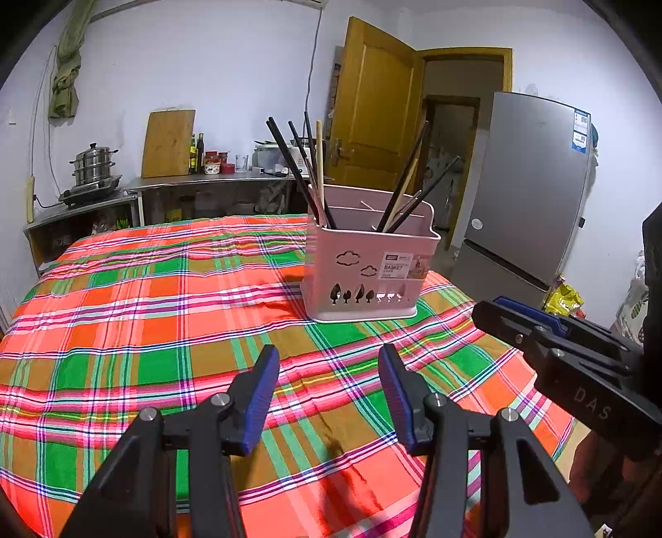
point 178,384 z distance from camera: 18.2 cm
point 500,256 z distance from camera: 92.2 cm
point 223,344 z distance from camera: 23.4 cm
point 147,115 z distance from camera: 100.5 cm
